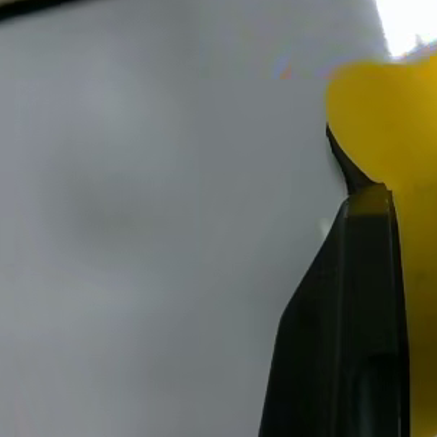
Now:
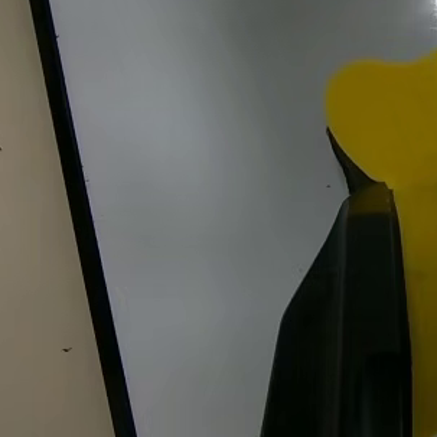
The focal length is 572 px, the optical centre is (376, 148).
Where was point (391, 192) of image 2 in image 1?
on the gripper
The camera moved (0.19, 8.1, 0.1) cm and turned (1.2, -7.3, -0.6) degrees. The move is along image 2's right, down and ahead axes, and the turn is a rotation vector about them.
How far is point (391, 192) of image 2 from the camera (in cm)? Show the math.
Same point in image 1: it moves with the camera, so can't triangulate
Depth ≈ 9.6 cm
